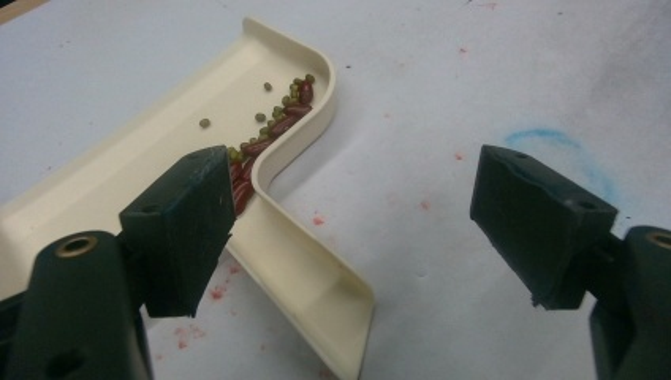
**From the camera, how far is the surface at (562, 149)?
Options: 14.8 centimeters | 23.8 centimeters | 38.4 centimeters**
14.8 centimeters

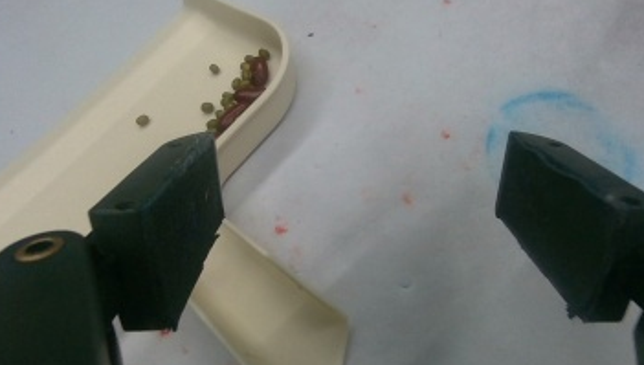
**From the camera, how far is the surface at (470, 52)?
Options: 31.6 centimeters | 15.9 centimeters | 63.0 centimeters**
15.9 centimeters

